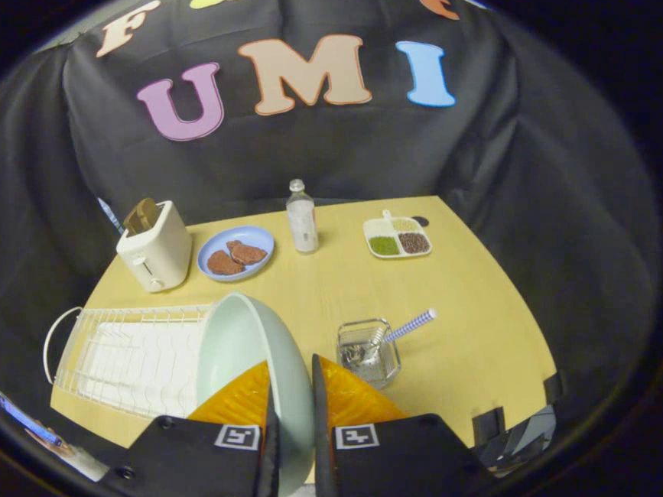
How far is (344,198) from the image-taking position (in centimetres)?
87.7

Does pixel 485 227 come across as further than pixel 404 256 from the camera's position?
Yes

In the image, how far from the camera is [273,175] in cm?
81.0

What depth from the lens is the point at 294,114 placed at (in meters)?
0.66

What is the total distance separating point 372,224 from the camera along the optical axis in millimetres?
666

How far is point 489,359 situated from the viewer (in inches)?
12.76

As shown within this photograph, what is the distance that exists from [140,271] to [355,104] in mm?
794

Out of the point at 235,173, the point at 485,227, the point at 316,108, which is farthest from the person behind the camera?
the point at 485,227

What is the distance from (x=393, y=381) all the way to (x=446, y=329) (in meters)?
0.15

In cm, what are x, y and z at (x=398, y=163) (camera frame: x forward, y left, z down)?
(76.8, -22.8, -32.3)

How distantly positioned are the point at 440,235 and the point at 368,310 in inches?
13.46

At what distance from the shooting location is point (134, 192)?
2.408 ft

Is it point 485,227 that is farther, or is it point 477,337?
point 485,227

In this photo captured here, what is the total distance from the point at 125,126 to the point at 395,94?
35.72 inches

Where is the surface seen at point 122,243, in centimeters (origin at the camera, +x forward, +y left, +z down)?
(43.1, 47.7, -2.3)

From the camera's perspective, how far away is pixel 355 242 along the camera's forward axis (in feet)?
2.08

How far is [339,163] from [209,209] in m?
0.53

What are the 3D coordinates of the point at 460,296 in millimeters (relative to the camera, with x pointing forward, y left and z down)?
(453, -266, 105)

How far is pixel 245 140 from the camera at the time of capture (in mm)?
705

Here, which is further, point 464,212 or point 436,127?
point 464,212

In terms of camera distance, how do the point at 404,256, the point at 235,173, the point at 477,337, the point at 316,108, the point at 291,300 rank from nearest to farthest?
1. the point at 477,337
2. the point at 291,300
3. the point at 404,256
4. the point at 316,108
5. the point at 235,173

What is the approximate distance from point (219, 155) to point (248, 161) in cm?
10.5

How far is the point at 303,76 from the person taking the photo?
1.858ft
